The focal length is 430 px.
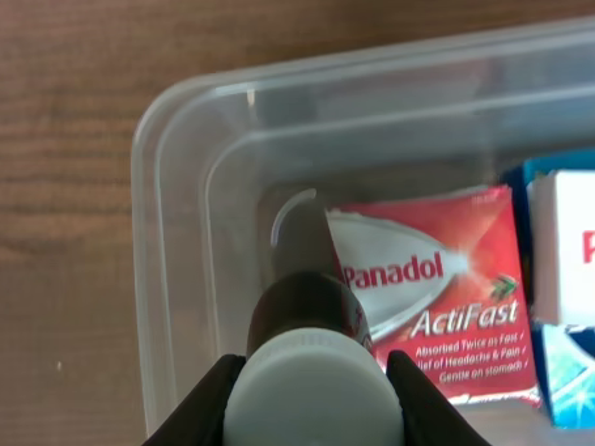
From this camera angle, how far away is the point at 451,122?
19.6 cm

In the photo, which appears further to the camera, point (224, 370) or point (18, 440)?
point (18, 440)

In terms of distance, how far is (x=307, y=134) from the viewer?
201 mm

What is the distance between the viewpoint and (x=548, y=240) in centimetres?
14.4

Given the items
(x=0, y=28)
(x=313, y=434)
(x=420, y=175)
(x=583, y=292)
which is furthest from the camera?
(x=0, y=28)

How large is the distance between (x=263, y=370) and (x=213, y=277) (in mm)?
136

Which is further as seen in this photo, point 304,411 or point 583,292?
point 583,292

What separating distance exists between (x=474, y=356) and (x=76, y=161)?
7.86 inches

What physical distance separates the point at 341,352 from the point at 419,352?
0.318 ft

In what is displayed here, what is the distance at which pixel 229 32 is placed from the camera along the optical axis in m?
0.210

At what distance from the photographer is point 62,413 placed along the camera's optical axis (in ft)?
0.658

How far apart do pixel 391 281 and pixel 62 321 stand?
158 mm

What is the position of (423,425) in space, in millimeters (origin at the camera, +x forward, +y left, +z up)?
(61, -18, -30)

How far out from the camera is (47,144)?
0.699 feet

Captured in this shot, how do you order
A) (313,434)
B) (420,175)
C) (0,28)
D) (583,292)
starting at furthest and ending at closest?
(0,28)
(420,175)
(583,292)
(313,434)

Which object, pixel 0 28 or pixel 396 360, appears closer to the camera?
pixel 396 360

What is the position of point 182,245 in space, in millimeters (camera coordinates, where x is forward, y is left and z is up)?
(202, 55, -11)

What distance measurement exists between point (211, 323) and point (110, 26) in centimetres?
15.7

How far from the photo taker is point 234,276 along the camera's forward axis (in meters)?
0.199

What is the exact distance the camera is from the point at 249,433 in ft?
0.219

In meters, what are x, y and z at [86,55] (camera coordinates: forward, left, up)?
(0.216, 0.107, 0.085)

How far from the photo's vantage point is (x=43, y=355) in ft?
0.669

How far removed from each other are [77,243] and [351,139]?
14.1 centimetres
